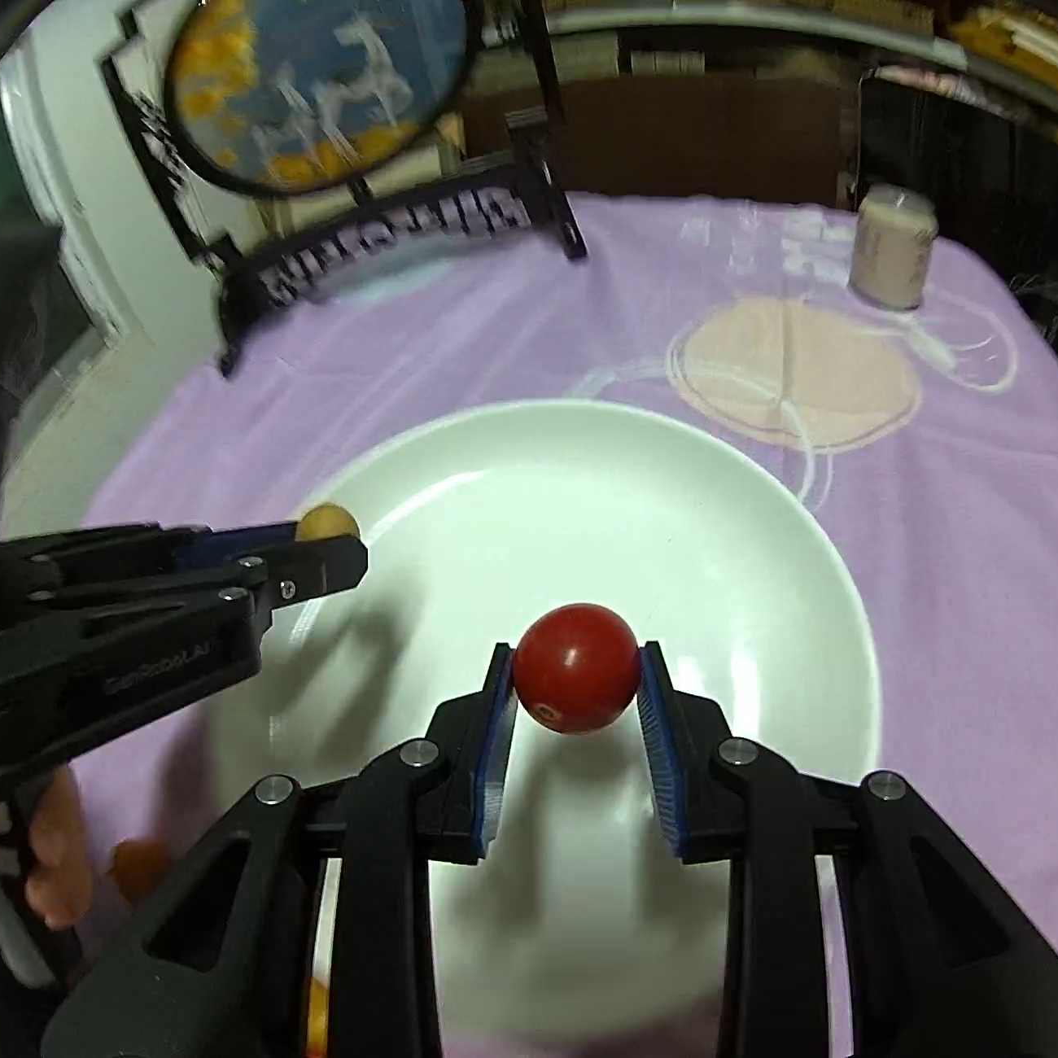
### Any idea how wide the red tomato at (576, 670) is (inches)? Reply in plain English.
Side to side, the width of the red tomato at (576, 670) is about 1.2 inches.

### Which is further off, the red tomato at (576, 670) or the big white plate? Reply in plain English.
Checking the red tomato at (576, 670) against the big white plate, the farther from the camera turns out to be the big white plate.

### Length of the straight line joining the big white plate at (499, 516) and the red tomato at (576, 670) (inches)? Reply in plain English.
The distance of the big white plate at (499, 516) from the red tomato at (576, 670) is about 5.3 inches.

